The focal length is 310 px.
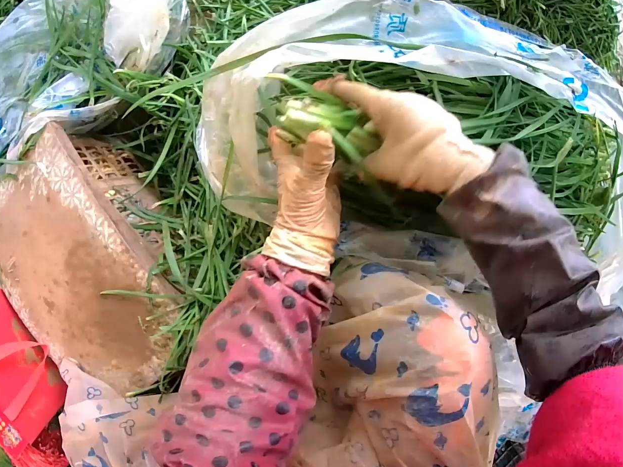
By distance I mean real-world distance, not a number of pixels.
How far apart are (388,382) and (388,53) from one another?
332mm

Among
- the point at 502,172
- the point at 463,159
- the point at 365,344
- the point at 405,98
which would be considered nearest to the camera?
the point at 502,172

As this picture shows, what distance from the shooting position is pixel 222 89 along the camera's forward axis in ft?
0.970

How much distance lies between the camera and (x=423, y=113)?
0.226m

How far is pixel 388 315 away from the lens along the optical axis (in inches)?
9.65

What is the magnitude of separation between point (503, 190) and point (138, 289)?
422 millimetres

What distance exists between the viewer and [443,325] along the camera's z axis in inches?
8.22

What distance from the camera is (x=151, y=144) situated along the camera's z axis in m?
0.546

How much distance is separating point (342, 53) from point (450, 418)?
343 mm

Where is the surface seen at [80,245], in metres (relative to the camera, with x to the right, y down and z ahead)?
(-0.321, 0.012, 0.338)

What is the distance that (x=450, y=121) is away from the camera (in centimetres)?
23.2

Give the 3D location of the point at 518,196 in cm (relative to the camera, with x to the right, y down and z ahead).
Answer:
(15.8, -3.0, 19.3)

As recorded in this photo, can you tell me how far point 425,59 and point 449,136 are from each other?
12.3 cm

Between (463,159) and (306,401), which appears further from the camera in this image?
(306,401)

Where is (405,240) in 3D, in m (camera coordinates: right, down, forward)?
(0.117, 0.008, 0.368)

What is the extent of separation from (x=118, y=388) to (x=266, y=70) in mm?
524

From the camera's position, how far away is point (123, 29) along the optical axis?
1.027 feet

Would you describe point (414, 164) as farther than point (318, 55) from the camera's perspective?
No

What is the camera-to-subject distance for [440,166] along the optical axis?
21.9cm

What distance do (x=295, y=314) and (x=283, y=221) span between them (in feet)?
0.258

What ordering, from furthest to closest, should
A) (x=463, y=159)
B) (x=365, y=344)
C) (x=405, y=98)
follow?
(x=365, y=344)
(x=405, y=98)
(x=463, y=159)

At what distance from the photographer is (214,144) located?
30.6 centimetres
